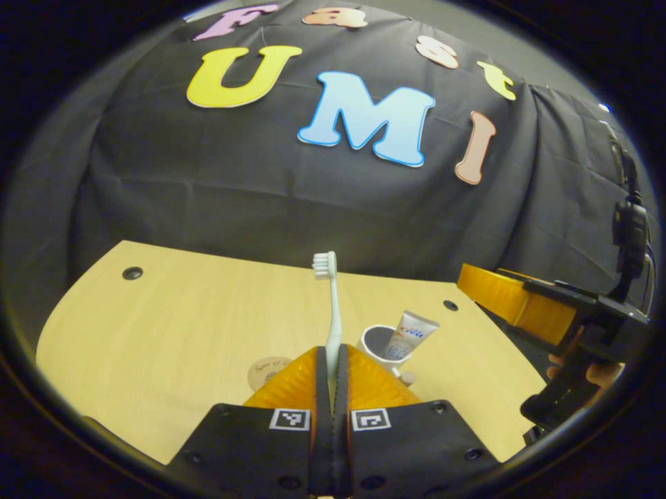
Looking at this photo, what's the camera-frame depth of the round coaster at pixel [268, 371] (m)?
0.295 meters
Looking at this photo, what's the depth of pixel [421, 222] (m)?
0.754 meters
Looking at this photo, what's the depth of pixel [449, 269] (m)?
0.864 meters
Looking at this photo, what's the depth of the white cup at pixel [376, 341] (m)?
0.326 meters
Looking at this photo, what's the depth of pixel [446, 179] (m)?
0.681 meters
